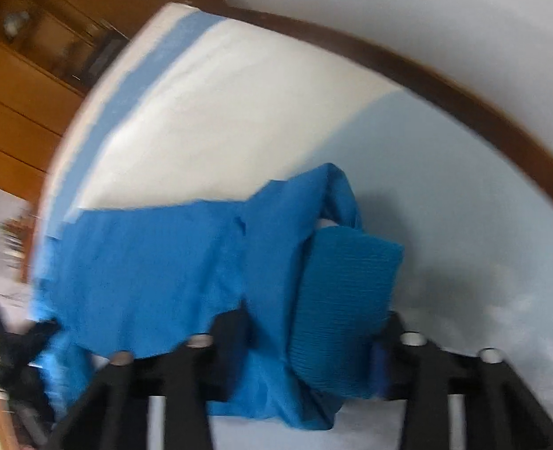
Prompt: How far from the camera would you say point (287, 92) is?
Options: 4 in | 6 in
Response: 6 in

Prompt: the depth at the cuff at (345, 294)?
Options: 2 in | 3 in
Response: 3 in

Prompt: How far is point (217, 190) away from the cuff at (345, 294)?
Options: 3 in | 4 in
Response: 4 in

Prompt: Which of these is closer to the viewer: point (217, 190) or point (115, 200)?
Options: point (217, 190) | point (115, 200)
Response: point (217, 190)

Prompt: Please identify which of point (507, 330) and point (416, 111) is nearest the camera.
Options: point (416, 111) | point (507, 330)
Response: point (507, 330)

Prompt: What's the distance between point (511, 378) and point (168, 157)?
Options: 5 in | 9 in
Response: 9 in

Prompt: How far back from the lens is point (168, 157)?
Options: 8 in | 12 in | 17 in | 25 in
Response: 8 in

